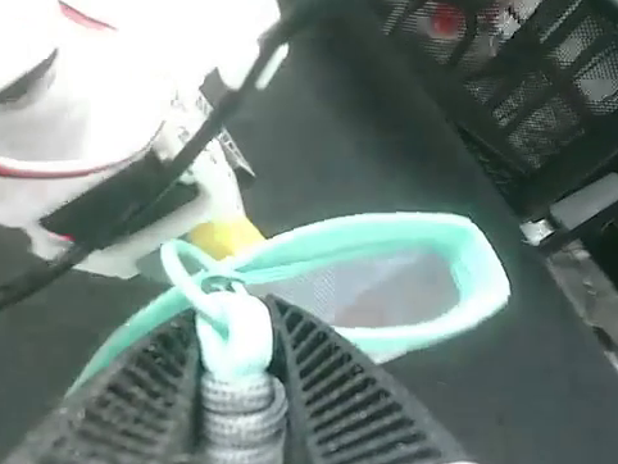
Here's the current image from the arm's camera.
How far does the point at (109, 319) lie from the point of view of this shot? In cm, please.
33.3 centimeters
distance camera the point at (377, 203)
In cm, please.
44.9 centimeters
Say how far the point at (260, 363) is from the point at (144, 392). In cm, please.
2.1 centimeters
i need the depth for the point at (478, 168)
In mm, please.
511 millimeters
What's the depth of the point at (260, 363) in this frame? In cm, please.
10.3 centimeters
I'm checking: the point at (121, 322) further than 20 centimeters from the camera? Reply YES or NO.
YES
